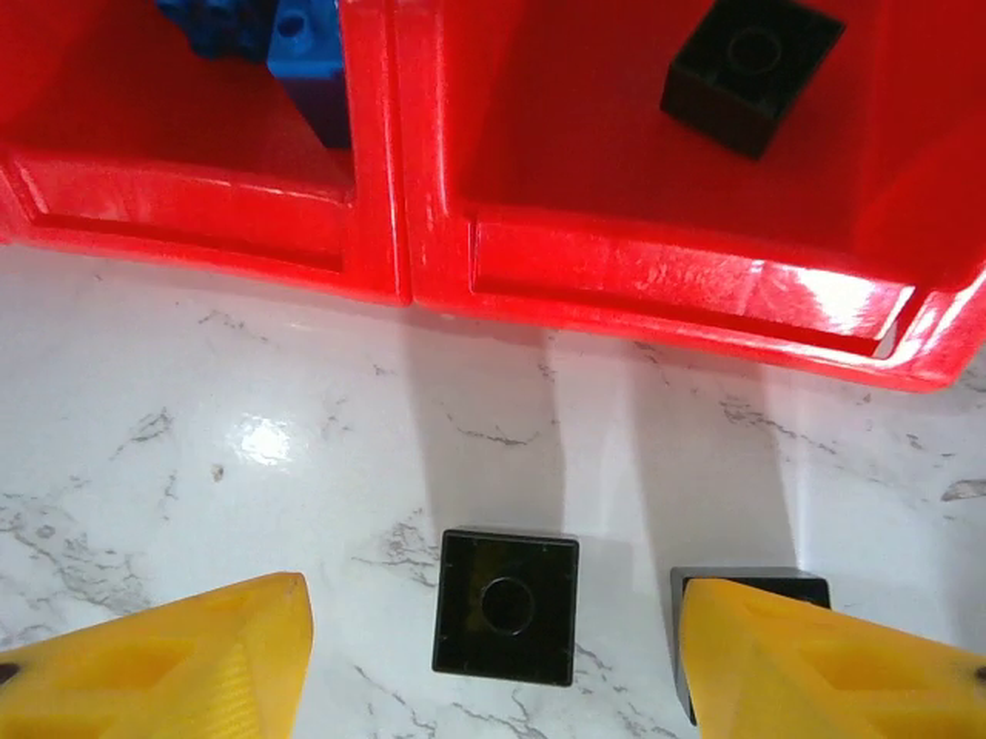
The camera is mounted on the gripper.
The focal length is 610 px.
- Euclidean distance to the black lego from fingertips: 49 mm
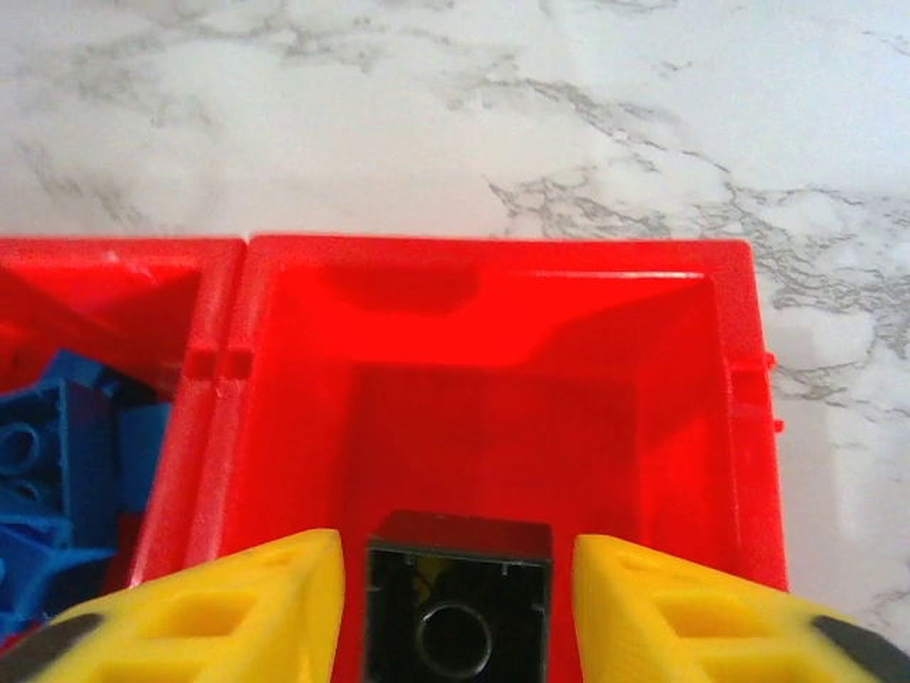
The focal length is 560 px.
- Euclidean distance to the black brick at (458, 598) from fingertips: 6 mm
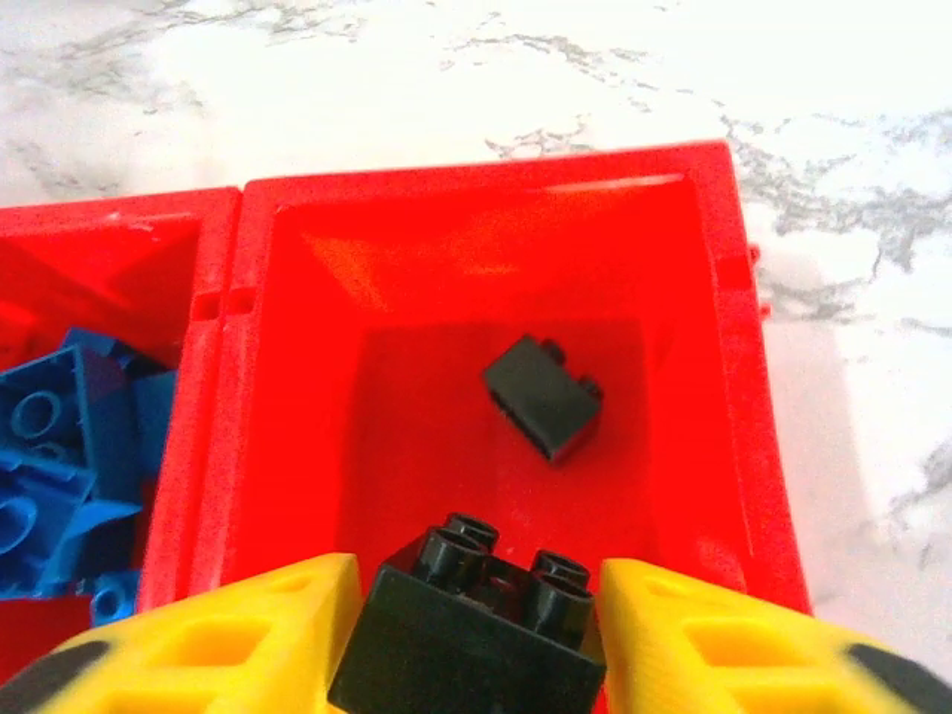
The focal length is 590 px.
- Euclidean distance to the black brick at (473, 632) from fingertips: 16 mm
